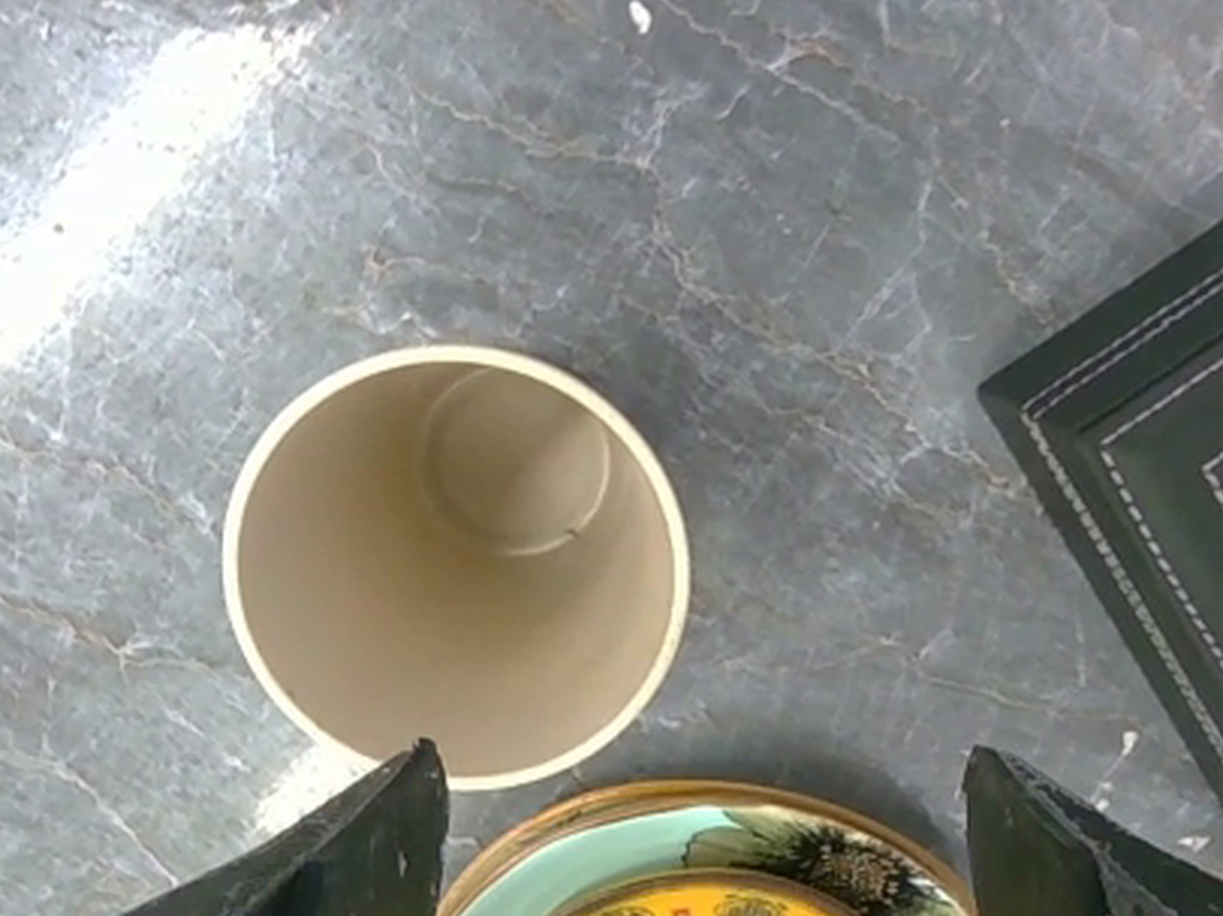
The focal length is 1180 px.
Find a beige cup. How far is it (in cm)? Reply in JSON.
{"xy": [456, 534], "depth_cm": 34.4}
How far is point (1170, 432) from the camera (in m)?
0.278
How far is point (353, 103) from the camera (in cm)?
31.2
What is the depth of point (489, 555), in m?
0.346
